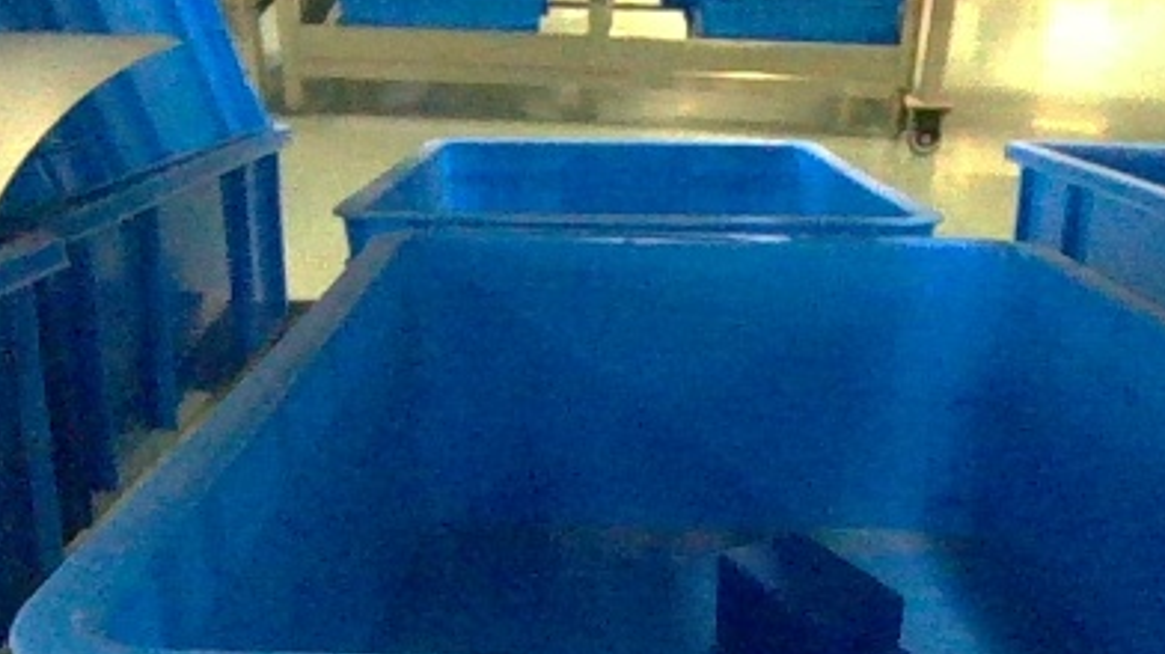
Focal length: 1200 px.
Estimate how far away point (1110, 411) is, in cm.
47.8
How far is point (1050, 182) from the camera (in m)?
0.94
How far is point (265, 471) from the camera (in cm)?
31.5
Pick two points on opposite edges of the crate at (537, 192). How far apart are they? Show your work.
Real span ≈ 33.9 cm
Endpoints: (345, 199), (871, 180)
Apparent span = √((871 - 345)² + (199 - 180)²) = 526 px
